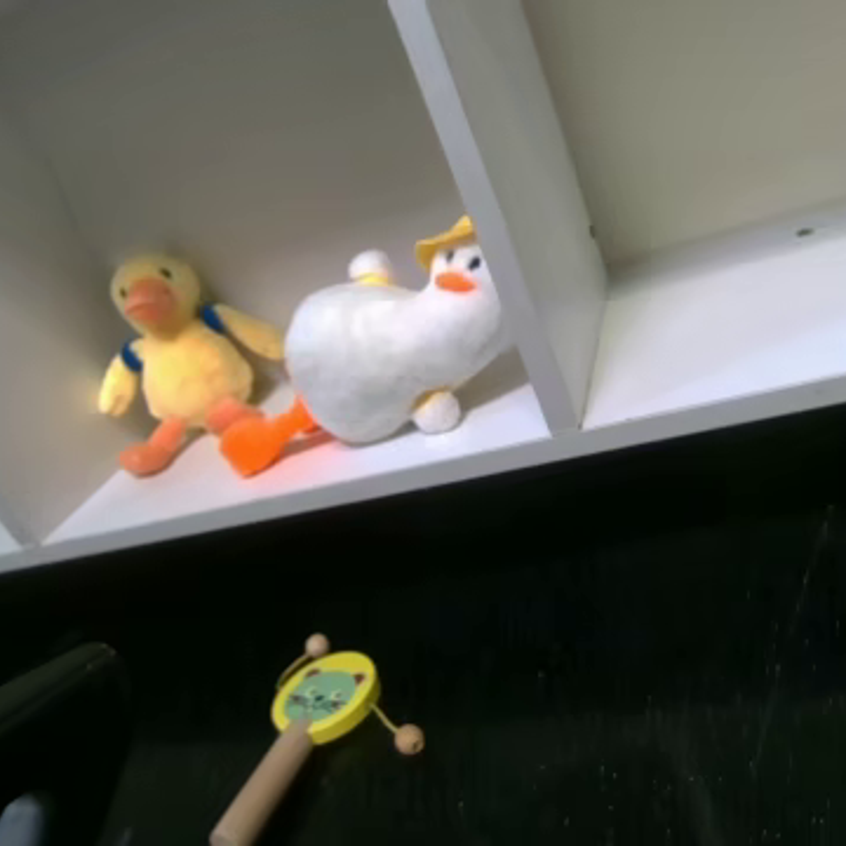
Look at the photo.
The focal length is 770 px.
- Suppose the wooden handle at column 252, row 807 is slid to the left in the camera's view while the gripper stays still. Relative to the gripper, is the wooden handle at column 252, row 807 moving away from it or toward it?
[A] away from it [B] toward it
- A
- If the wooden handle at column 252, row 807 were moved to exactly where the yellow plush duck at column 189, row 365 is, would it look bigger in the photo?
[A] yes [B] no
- B
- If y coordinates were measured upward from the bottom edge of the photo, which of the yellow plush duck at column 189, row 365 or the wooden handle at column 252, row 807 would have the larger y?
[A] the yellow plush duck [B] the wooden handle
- A
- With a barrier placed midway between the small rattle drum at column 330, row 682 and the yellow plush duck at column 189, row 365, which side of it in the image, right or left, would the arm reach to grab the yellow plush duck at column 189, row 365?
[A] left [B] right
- A
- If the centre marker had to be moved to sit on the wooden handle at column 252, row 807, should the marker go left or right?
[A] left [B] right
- A
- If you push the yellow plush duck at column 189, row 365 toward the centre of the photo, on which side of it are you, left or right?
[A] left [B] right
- A
